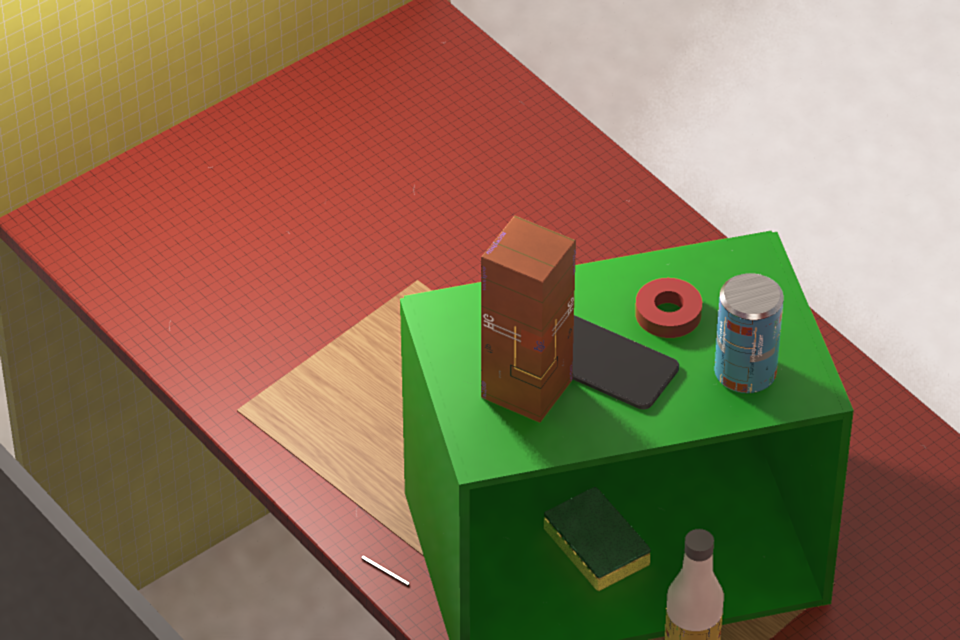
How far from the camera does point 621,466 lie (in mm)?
4064

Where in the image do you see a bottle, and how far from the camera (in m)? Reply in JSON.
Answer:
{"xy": [695, 594], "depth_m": 3.738}

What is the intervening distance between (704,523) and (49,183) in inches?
37.91

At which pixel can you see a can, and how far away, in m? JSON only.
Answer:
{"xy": [748, 333], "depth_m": 3.646}

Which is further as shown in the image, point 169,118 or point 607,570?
point 169,118

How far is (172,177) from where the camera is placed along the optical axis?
4.407 m

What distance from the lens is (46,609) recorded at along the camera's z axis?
395.2 cm

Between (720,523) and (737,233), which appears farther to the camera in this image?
(737,233)

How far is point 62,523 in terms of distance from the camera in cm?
379.3

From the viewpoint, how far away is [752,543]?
398.5 centimetres

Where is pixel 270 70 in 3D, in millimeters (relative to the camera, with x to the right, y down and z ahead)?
(-269, -321, 4529)

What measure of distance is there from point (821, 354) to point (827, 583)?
29.9 cm

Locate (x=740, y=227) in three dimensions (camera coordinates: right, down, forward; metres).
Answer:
(0.409, -0.145, 5.528)

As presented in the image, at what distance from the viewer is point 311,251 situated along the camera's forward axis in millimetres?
4319

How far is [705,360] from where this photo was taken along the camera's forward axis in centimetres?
375.1

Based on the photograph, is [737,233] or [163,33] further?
[737,233]

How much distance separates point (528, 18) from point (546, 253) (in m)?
2.341

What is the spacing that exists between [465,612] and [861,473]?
556 mm

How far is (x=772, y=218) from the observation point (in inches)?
218.16
